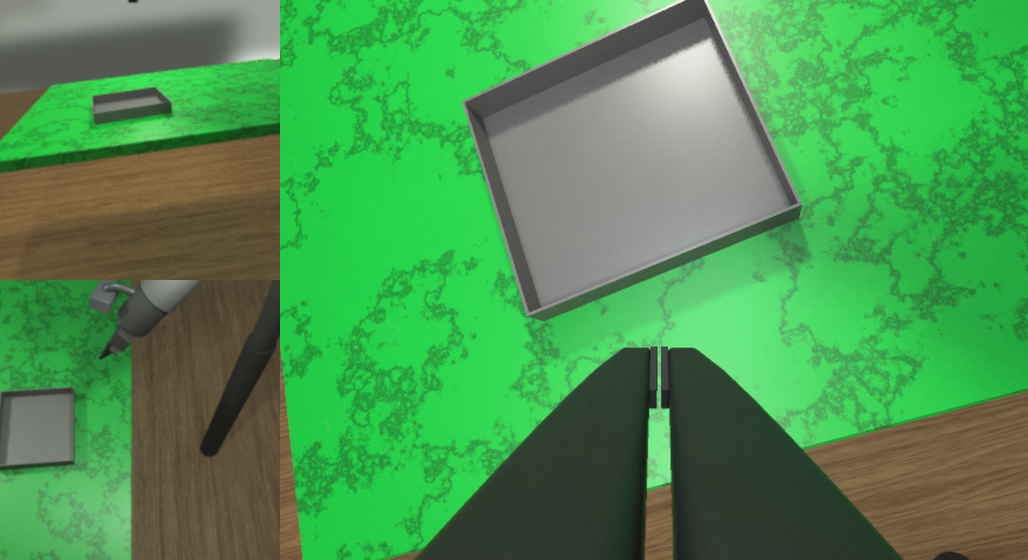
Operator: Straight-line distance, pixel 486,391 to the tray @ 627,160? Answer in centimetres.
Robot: 21.6 cm.
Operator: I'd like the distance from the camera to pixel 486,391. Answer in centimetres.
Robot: 42.2 cm.
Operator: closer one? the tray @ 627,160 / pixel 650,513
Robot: The tray @ 627,160.
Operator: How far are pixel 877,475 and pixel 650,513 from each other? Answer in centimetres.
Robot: 47.2 cm.
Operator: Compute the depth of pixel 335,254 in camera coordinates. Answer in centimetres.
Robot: 47.3 cm.
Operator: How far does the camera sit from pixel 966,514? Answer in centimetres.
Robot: 102.6 cm.
